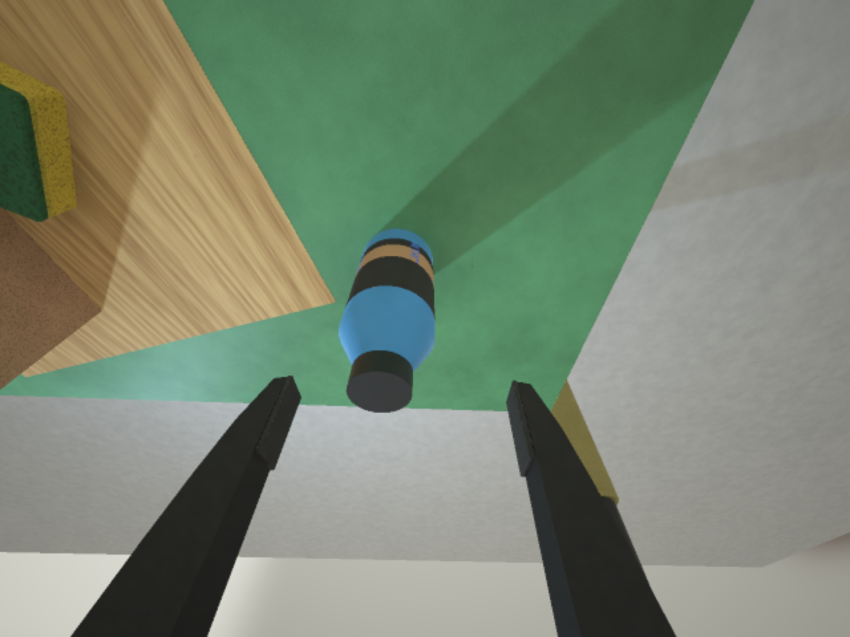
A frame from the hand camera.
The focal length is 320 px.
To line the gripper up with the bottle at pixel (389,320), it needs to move 9 millimetres to the left.
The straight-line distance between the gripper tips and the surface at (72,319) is 293 millimetres.
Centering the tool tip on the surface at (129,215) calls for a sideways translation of 196 millimetres to the left.
